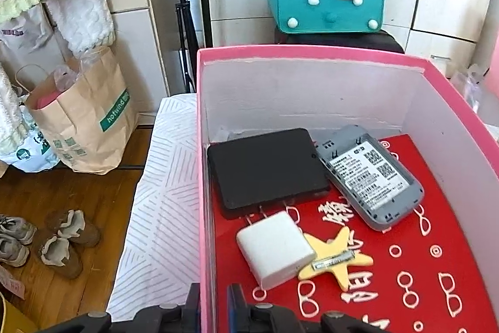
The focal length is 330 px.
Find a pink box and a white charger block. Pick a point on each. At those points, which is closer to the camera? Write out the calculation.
Pink box: pixel (254, 89), depth ~ 25.9 cm
White charger block: pixel (275, 250), depth ~ 20.8 cm
Depths: 20.8 < 25.9
Closer to the camera: white charger block
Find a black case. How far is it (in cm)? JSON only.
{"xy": [271, 169], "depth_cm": 25.2}
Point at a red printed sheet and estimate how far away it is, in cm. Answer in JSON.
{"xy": [424, 291], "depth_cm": 19.3}
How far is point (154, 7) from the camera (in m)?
0.928
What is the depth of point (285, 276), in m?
0.209
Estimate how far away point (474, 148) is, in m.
0.182
